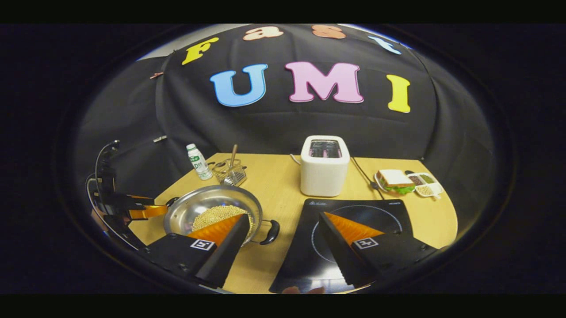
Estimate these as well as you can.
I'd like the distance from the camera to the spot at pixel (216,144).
83.3 centimetres.

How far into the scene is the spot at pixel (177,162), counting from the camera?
77.2 centimetres.

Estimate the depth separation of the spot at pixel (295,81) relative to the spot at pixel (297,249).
32.0 centimetres.

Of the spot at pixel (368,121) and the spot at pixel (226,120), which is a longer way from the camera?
The spot at pixel (226,120).

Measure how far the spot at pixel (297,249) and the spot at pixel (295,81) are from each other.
74.6 centimetres.

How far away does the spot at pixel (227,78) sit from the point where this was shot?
55.9 centimetres.

